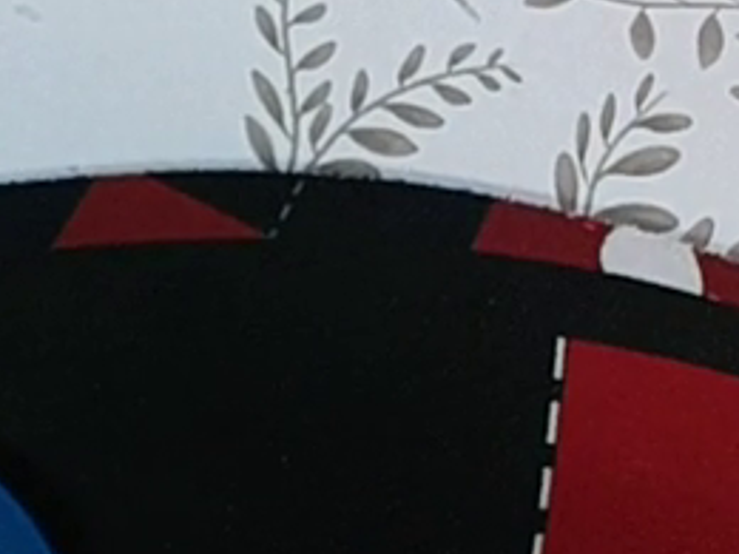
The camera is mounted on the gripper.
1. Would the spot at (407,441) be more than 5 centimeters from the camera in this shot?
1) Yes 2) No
1
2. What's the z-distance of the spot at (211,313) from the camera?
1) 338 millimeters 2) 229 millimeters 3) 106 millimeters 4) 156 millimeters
3
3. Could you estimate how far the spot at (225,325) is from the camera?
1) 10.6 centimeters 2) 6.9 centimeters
1
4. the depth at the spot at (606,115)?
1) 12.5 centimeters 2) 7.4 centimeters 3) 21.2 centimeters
1
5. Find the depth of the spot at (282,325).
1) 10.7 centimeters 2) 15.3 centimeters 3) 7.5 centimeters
1
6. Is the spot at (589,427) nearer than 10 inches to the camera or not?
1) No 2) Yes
2
